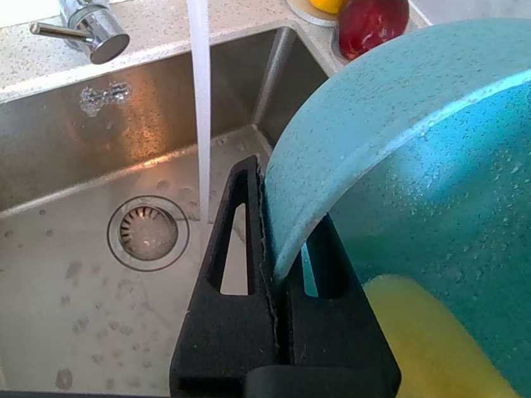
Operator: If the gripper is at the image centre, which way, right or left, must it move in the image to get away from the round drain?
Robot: Right
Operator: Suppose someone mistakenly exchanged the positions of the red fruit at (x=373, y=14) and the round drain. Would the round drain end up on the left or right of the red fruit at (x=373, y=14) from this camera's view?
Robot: Right
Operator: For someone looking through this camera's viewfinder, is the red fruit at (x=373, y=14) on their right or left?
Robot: Right
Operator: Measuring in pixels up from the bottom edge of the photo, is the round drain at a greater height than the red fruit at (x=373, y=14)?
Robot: No
